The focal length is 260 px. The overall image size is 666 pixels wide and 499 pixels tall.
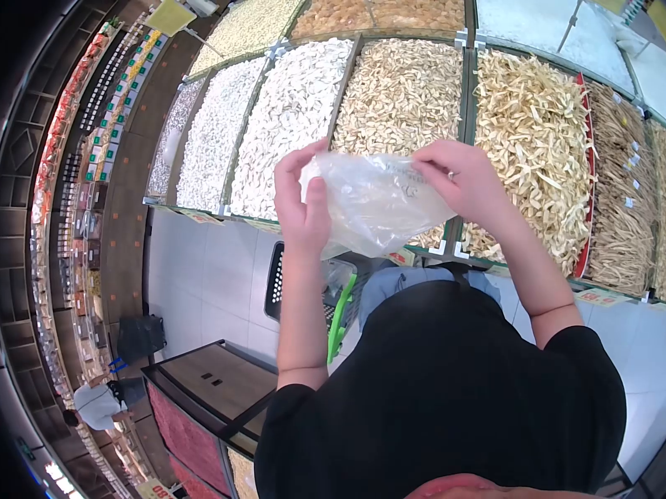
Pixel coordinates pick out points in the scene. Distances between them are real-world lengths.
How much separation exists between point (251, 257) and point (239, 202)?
105.7cm

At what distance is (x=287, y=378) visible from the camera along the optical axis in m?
0.369

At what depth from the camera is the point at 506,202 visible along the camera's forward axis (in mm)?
239

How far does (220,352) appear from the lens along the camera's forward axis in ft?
5.002

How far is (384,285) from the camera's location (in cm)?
70.9

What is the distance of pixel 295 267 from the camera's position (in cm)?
33.5

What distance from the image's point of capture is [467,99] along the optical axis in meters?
0.628

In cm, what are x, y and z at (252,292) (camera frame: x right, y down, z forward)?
(-62.1, 31.8, 188.6)

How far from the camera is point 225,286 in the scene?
76.46 inches

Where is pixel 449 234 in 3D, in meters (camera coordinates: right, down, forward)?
(0.318, -0.042, 0.651)

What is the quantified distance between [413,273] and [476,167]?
47.6 cm

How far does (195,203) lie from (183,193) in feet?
0.452

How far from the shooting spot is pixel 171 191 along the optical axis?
1008mm

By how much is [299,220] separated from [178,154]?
1090 millimetres

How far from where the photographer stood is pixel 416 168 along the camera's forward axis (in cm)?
28.4

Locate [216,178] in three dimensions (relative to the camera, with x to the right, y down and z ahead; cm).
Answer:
(-47.6, -28.4, 93.4)

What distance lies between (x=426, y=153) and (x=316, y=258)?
18.8 centimetres
